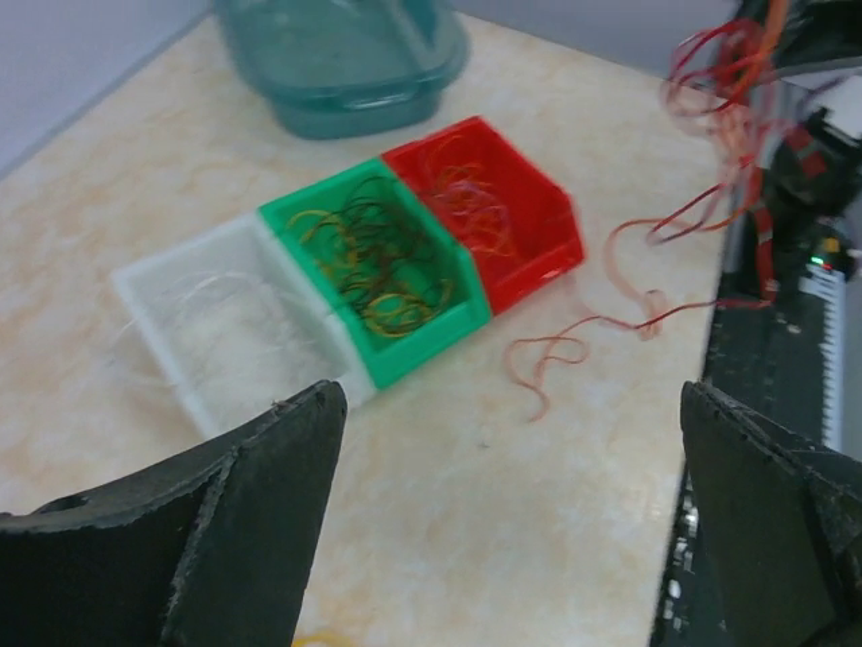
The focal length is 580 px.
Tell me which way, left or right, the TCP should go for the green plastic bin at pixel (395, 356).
left
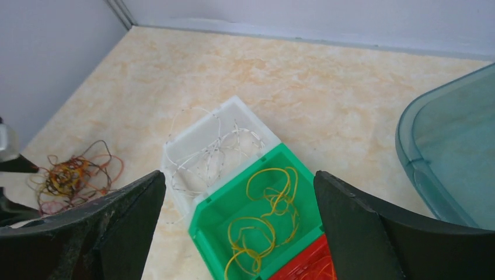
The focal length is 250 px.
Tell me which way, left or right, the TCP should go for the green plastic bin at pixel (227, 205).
left
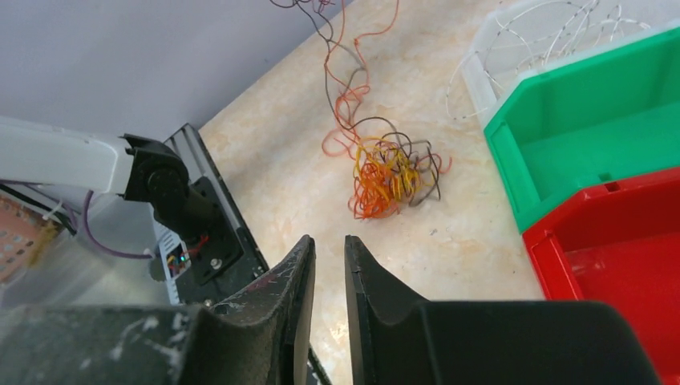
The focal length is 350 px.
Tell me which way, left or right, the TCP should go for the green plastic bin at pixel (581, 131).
right
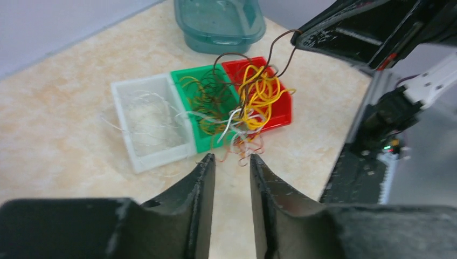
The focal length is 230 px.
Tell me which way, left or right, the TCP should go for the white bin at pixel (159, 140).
left
